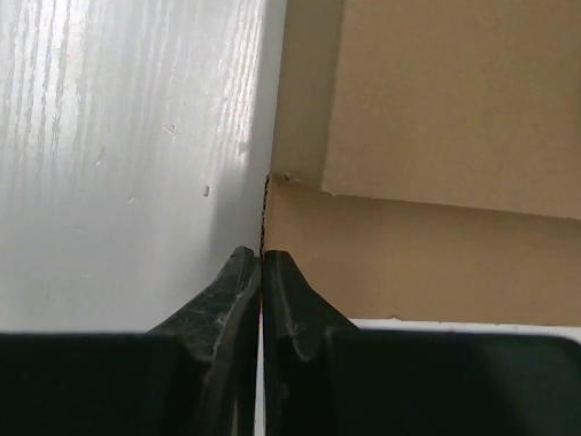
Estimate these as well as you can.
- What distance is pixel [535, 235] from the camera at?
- Approximately 20.5 cm.
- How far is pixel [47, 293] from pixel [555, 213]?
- Approximately 18.1 cm.
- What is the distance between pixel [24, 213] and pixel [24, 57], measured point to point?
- Approximately 5.6 cm.
